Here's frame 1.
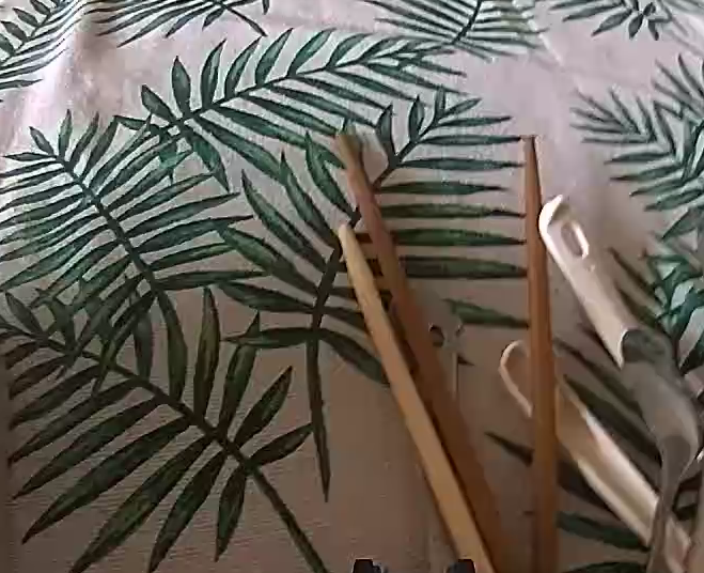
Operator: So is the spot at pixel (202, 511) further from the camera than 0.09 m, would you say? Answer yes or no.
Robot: yes
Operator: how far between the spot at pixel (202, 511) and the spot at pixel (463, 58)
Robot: around 0.193 m
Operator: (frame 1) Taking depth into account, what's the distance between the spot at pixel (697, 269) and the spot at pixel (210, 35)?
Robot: around 0.202 m
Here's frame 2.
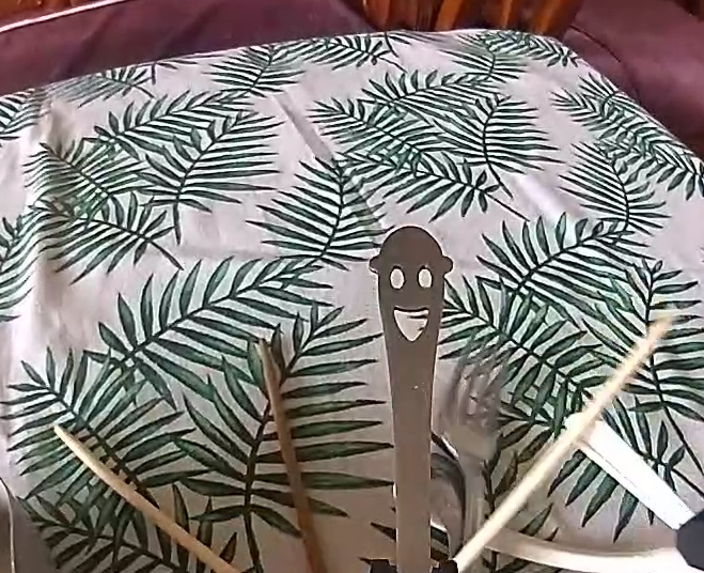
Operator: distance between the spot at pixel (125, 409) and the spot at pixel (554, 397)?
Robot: around 0.197 m
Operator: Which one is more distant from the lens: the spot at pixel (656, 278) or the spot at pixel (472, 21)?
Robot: the spot at pixel (472, 21)
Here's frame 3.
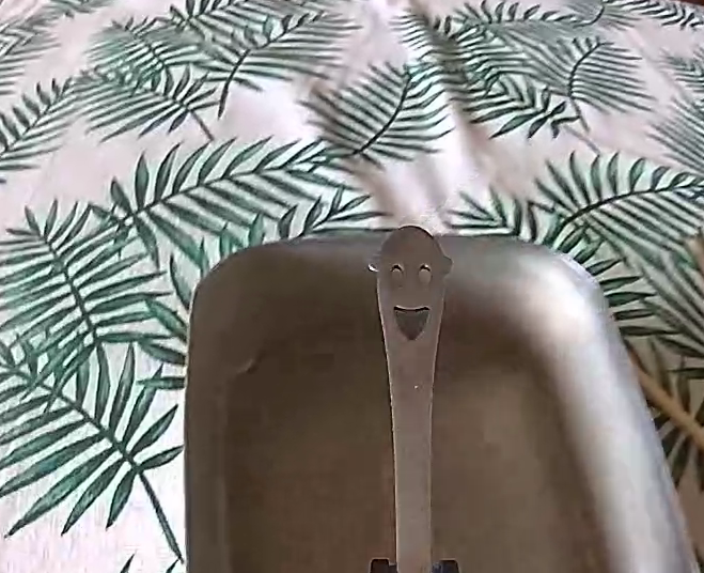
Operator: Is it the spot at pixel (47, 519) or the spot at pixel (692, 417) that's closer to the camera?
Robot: the spot at pixel (47, 519)
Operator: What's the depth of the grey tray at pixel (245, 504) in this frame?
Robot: around 0.189 m
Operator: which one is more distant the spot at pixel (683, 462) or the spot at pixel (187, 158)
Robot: the spot at pixel (187, 158)
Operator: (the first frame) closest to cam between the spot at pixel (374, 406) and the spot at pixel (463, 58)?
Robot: the spot at pixel (374, 406)
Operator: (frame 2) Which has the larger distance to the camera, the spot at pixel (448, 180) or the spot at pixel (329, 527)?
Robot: the spot at pixel (448, 180)
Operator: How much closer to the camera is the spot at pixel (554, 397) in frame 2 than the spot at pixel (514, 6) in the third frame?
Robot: 0.181 m
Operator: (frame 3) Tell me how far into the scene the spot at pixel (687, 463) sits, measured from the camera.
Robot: around 0.212 m
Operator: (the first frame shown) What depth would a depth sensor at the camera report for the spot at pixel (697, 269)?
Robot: around 0.188 m
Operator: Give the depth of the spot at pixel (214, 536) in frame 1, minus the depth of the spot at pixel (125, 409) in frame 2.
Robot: -0.142 m
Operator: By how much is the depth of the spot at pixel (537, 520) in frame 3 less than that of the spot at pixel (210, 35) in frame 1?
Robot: 0.060 m
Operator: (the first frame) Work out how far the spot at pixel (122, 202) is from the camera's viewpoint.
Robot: around 0.193 m
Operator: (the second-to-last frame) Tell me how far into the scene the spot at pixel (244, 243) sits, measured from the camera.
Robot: around 0.360 m
